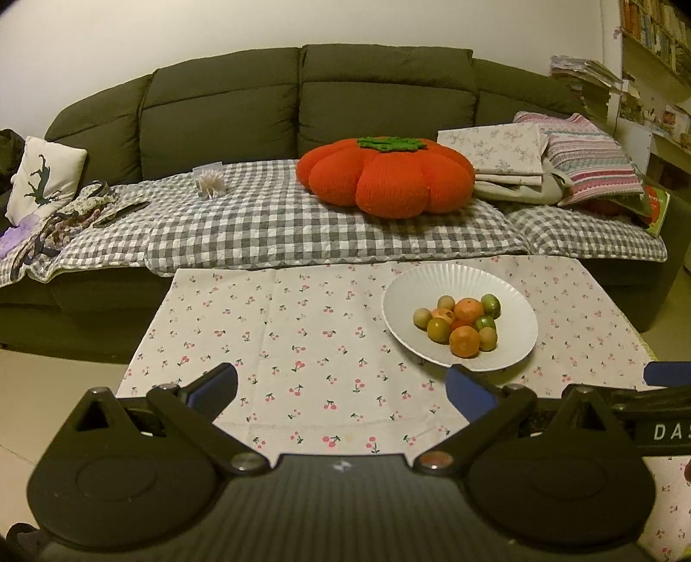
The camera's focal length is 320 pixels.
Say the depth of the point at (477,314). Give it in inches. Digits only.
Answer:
15.7
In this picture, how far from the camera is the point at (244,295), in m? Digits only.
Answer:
0.492
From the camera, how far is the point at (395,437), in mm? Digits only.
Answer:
299
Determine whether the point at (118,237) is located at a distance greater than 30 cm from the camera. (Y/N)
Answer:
Y
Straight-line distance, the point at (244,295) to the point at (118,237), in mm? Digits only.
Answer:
351
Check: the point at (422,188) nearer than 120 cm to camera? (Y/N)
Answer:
Y
